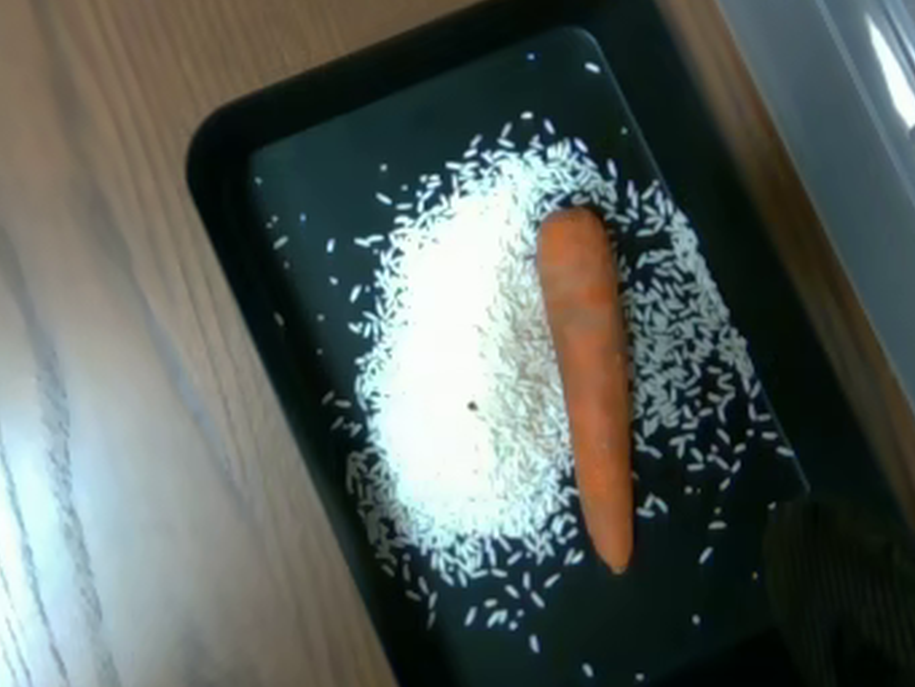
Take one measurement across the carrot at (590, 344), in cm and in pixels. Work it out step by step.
Actual size ≈ 13.7 cm
Opposite edges: (568, 211), (627, 566)
Apparent size = √((627 − 568)² + (566 − 211)²) = 360 px
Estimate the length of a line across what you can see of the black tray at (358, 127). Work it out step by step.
Actual size ≈ 20.1 cm
Opposite edges: (319, 489), (790, 287)
Apparent size = √((790 − 319)² + (489 − 287)²) = 512 px
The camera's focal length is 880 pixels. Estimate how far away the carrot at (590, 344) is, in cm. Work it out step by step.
Distance from the camera = focal length × actual size ÷ apparent size = 880 × 13.7 ÷ 360 = 33.5 cm
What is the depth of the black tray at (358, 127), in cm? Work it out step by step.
Distance from the camera = focal length × actual size ÷ apparent size = 880 × 20.1 ÷ 512 = 34.5 cm
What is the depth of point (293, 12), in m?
0.36
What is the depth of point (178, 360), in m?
0.34
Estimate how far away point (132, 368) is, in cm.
34.0
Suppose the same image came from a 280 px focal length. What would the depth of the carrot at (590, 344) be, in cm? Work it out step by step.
Distance from the camera = focal length × actual size ÷ apparent size = 280 × 13.7 ÷ 360 = 10.7 cm
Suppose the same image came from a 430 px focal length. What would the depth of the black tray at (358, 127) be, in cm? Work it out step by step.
Distance from the camera = focal length × actual size ÷ apparent size = 430 × 20.1 ÷ 512 = 16.9 cm
